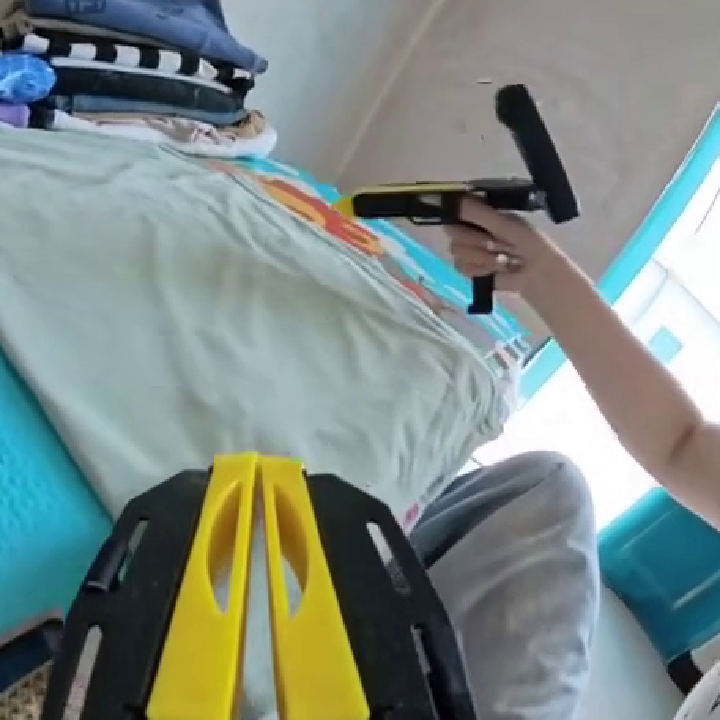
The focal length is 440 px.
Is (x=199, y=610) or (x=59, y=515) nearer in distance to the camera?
(x=199, y=610)

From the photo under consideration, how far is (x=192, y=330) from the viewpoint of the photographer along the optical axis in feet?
1.02

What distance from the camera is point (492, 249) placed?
1.376 ft

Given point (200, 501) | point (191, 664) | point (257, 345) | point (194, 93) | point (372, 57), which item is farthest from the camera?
point (372, 57)

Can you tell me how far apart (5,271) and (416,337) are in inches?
16.94

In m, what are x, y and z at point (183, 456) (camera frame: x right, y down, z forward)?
(-0.092, 0.049, 0.215)

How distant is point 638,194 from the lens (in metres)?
1.89

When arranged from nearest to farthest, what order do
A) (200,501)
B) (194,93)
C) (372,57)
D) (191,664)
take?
(191,664), (200,501), (194,93), (372,57)

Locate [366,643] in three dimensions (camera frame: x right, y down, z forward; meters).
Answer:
(0.003, 0.047, 0.065)

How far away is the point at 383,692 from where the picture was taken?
5.7 centimetres

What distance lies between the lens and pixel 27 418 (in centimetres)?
19.0

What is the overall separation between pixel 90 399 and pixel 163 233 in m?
0.27

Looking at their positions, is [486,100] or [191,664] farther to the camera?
[486,100]

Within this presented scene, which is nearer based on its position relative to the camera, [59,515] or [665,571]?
[59,515]

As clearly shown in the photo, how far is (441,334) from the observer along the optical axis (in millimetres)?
602

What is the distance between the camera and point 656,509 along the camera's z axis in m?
2.11

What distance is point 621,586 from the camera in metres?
2.20

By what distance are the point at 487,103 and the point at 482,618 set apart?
236.8cm

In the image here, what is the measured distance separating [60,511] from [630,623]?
2.97m

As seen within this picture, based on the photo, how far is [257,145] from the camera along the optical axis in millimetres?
1092

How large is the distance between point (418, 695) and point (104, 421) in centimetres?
20.5

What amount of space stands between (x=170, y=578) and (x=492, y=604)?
53.1 centimetres

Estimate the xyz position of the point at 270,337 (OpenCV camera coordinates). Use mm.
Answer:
(-72, -19, 357)
